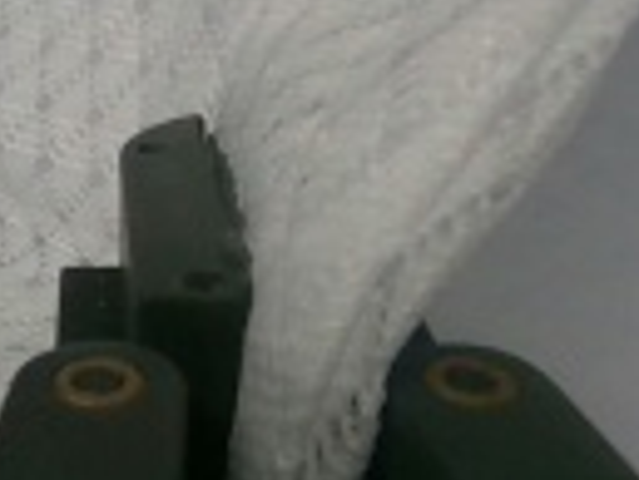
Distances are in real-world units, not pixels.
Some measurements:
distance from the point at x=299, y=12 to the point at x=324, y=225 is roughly 4.7 cm
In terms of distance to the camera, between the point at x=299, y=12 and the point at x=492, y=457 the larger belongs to the point at x=299, y=12.
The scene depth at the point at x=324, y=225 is 8.8 cm.
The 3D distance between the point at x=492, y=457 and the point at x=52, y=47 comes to 11.1 cm.
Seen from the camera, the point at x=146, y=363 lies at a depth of 7.4 cm.
